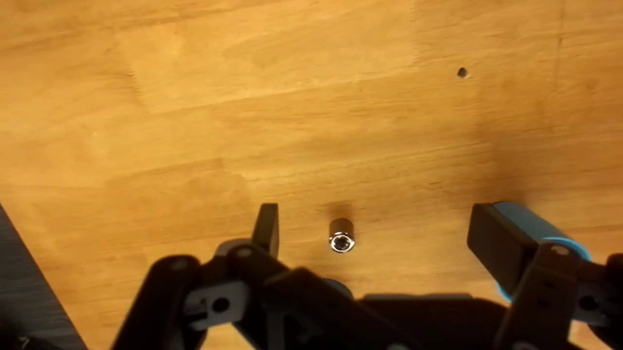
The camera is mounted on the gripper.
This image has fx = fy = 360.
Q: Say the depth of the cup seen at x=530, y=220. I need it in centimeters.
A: 32.2 cm
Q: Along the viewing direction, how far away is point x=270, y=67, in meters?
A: 0.329 m
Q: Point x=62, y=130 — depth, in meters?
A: 0.373 m
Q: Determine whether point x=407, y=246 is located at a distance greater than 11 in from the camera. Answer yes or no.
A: Yes
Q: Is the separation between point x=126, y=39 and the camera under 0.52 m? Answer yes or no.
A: Yes
